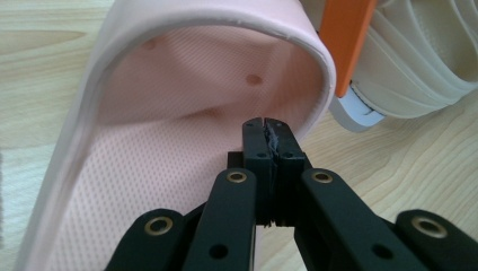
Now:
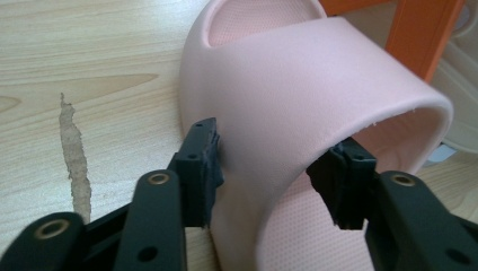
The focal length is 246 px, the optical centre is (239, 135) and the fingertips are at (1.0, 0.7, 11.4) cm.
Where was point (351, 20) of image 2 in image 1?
out of view
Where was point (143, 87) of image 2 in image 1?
[68, 45]
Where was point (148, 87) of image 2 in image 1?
[73, 45]
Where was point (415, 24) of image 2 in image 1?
out of view
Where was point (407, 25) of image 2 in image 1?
out of view
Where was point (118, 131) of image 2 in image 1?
[36, 92]
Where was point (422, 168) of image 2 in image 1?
[354, 132]
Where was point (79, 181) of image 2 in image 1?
out of view
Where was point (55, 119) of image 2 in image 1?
out of view
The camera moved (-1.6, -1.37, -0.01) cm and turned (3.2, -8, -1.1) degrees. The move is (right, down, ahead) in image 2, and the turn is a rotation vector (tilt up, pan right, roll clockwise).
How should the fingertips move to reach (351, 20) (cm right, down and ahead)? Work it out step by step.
In image 1: out of view, so can't triangulate
Estimated depth ≈ 18.9 cm
Right of the camera = (x - centre x) · depth / focal length = (351 - 239) · 18.9 / 246 = 8.6 cm
Down from the camera = (y - centre y) · depth / focal length = (20 - 135) · 18.9 / 246 = -8.8 cm
Offset = (right, down, depth) - fingertips = (8.6, -8.8, 18.9) - (1.0, 0.7, 11.4) = (7.6, -9.5, 7.5) cm
Is that point where the fingertips would close? no
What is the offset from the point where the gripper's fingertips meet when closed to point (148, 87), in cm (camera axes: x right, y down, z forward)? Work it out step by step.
In image 1: (73, 45)
Lens distortion: small
With the camera's turn undone = (73, 45) rotated by (-3.2, 8, 1.1) degrees = (123, 64)
Shift in x = 123 - 148 = -25 px
Pixels from centre = 123 - 239 = -116 px
Depth = (focal length · move right - pixels from centre · move ahead) / shift = (246 · (-1.6) - (-116) · (-0.01)) / (-25) = (-393.6 - 1.16) / (-25) = -394.76 / (-25) = 15.8 cm
Right of the camera = (x - centre x) · depth / focal length = (148 - 239) · 15.8 / 246 = -5.8 cm
Down from the camera = (y - centre y) · depth / focal length = (87 - 135) · 15.8 / 246 = -3.1 cm
Offset = (right, down, depth) - fingertips = (-5.8, -3.1, 15.8) - (1.0, 0.7, 11.4) = (-6.8, -3.8, 4.4) cm
Is that point where the fingertips would close? no
